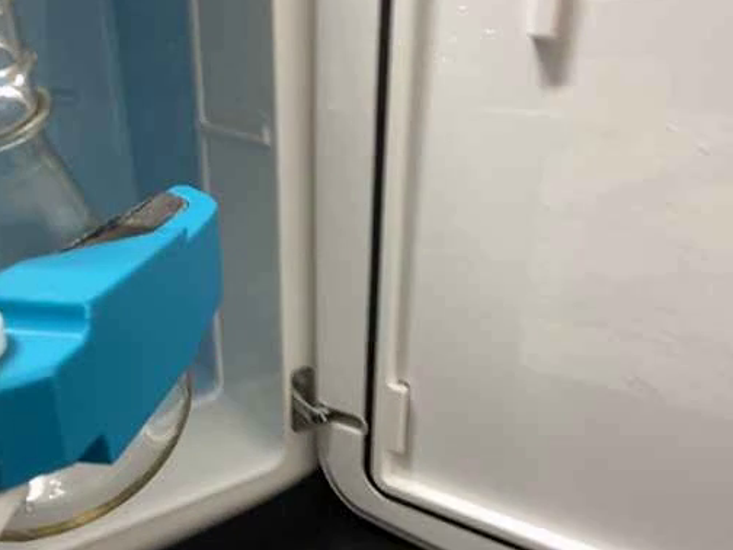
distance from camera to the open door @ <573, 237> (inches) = 8.9
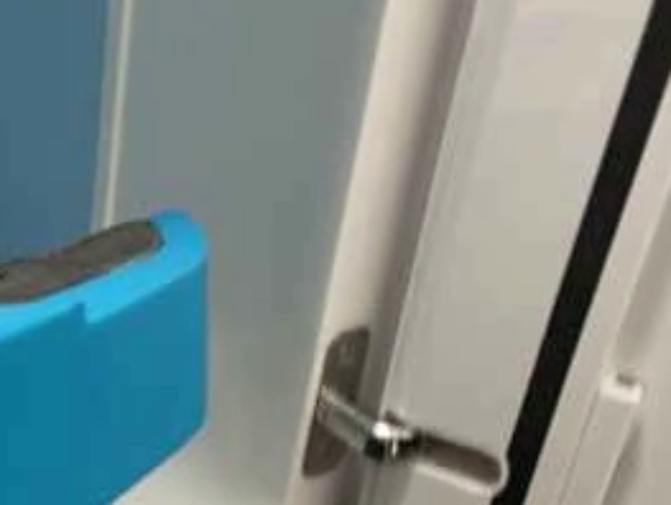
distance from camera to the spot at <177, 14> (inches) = 9.6
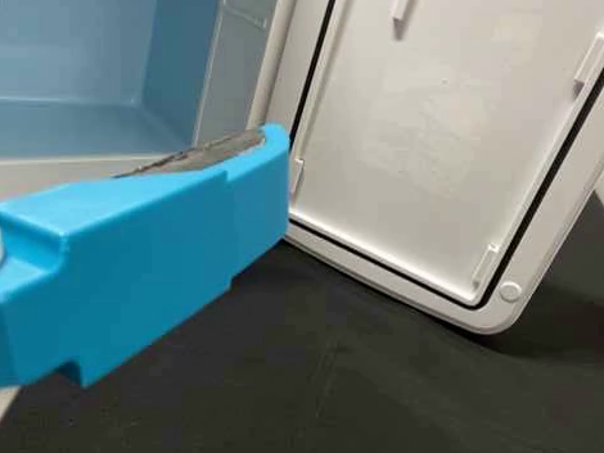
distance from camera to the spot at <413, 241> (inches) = 19.1
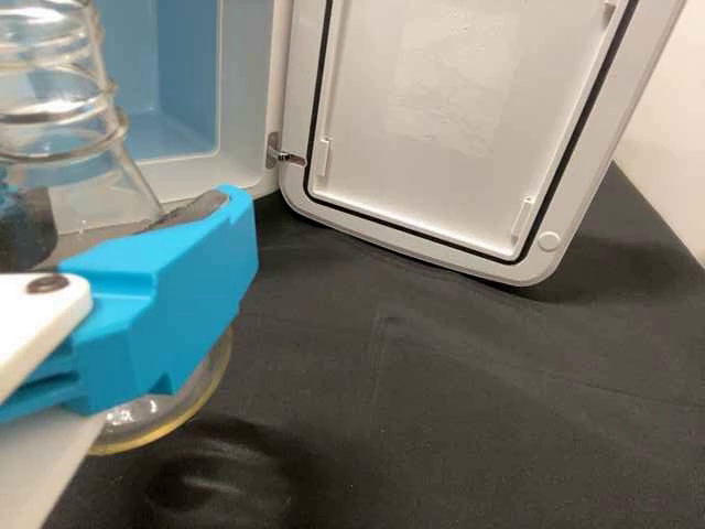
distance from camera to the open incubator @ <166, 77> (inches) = 21.5
